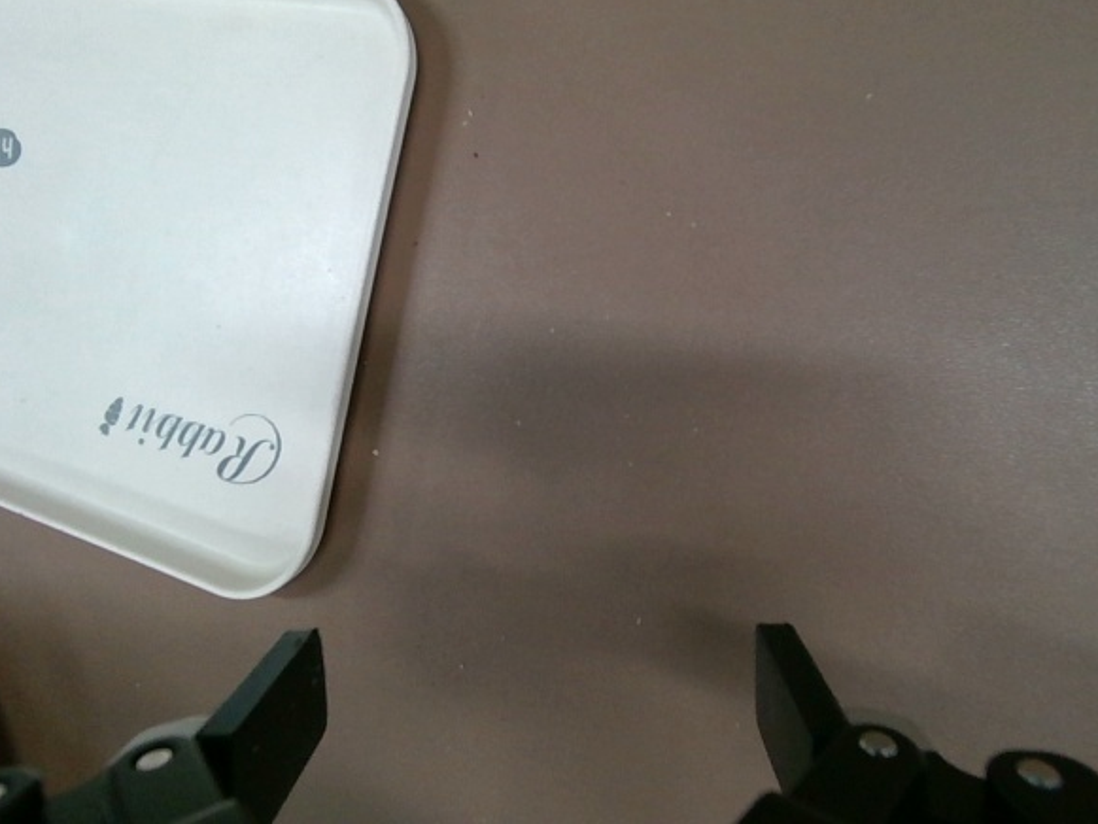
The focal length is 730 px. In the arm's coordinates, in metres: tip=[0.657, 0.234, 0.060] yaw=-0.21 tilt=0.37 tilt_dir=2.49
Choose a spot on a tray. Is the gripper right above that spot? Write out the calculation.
Tray: pixel (191, 116)
Spot straight below the gripper: (619, 575)
Error right in the image ≈ -0.166 m
Error up in the image ≈ 0.164 m
Image right, in the arm's axes = (cos(yaw), sin(yaw)) = (cos(-0.21), sin(-0.21)) = (0.978, -0.208)
Image up, in the arm's axes = (-sin(yaw), cos(yaw)) = (0.208, 0.978)
Move = error right × image right + error up × image up = -0.166 × (0.978, -0.208) + 0.164 × (0.208, 0.978) = (-0.128, 0.195) m
Target = tip + move = (0.657, 0.234) + (-0.128, 0.195) = (0.529, 0.429) m
Length of the move = √((-0.128)² + 0.195²) = 0.233 m
Lined up (within 0.02 m)? 0.233 ≥ 0.02, so no
